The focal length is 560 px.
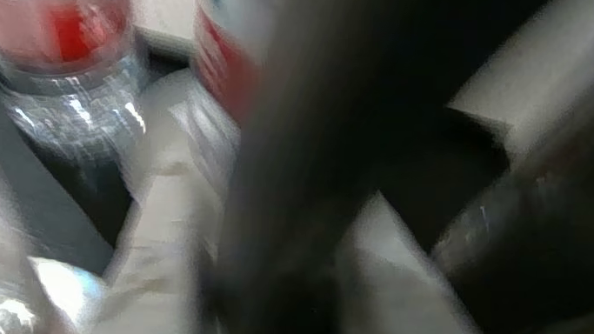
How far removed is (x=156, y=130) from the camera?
0.24m

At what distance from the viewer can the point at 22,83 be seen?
20.4cm

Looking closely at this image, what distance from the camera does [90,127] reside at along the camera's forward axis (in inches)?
9.25

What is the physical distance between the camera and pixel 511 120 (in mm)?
307

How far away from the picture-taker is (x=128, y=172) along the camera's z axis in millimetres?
234

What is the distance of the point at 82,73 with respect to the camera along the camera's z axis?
20.9 centimetres

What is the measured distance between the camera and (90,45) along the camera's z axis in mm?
202

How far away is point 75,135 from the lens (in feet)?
0.77

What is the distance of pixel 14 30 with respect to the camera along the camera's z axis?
0.18m

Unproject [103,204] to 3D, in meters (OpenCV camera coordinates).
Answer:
(-0.083, 0.016, 0.230)

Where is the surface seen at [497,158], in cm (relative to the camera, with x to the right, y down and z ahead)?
(9.6, -0.3, 28.9)

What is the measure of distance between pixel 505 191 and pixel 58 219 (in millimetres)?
205

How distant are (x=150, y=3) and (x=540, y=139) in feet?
0.71

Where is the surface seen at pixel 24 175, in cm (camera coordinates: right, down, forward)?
(-11.9, 0.3, 23.1)
